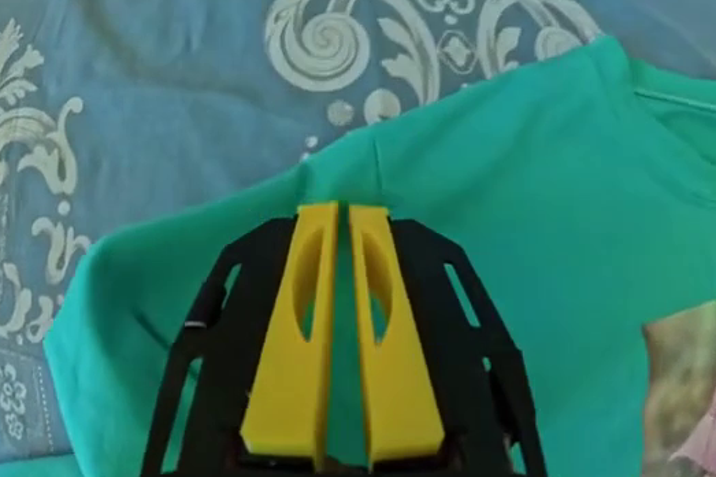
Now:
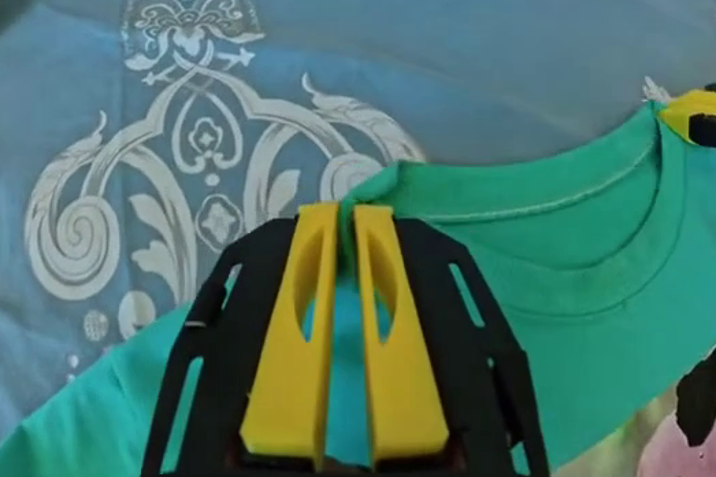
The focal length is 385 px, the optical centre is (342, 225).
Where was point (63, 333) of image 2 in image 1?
[304, 117]
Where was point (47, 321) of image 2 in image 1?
[286, 106]
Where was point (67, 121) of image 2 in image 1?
out of view
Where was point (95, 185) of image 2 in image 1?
[341, 5]
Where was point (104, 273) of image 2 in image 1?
[352, 72]
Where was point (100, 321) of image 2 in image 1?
[345, 109]
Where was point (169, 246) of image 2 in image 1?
[414, 60]
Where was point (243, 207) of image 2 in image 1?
[476, 44]
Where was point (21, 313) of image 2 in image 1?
[254, 97]
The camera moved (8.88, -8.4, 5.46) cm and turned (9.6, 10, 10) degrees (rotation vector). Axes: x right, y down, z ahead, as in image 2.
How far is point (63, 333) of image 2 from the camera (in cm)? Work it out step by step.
Same point in image 1: (304, 117)
Lens distortion: too large to triangulate
Depth by eye ≈ 18.6 cm
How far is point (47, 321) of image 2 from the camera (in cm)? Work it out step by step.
Same point in image 1: (286, 106)
Lens distortion: too large to triangulate
Depth by eye ≈ 18.7 cm
